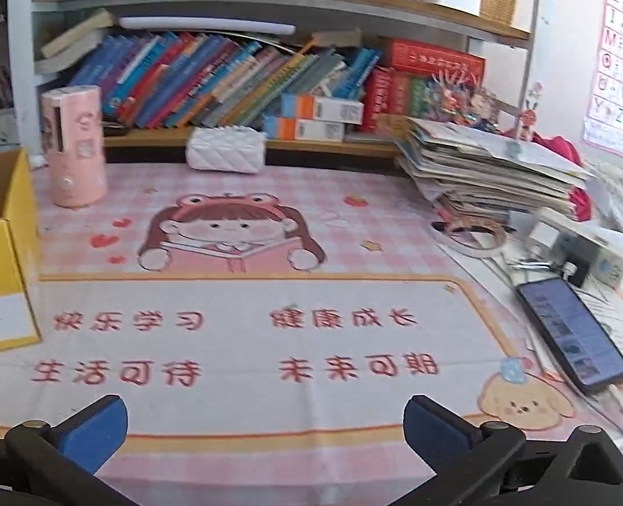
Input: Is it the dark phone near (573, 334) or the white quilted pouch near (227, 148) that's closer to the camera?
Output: the dark phone
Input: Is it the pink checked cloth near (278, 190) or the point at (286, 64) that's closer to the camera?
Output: the pink checked cloth near (278, 190)
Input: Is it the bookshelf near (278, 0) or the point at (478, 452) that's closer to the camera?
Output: the point at (478, 452)
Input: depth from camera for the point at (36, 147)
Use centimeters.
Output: approx. 66.3cm
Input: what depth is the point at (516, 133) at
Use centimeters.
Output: approx. 77.0cm
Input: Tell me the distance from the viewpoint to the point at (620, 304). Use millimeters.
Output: approx. 467mm
